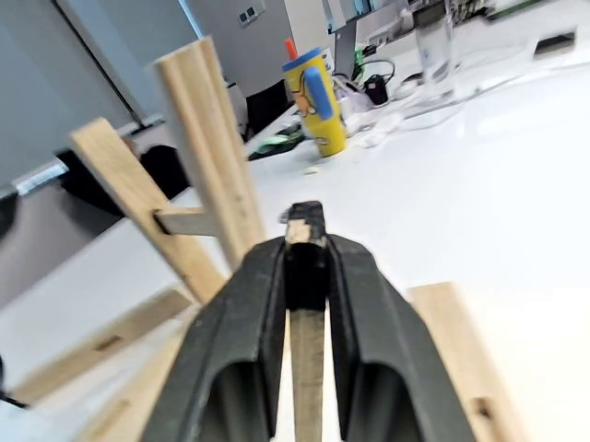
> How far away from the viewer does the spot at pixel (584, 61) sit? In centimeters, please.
48.6
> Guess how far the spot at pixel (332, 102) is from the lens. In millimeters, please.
590
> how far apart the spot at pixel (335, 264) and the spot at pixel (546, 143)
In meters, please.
0.425
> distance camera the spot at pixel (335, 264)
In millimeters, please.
78
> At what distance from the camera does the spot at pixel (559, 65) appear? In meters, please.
0.515
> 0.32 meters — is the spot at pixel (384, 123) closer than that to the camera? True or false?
False.
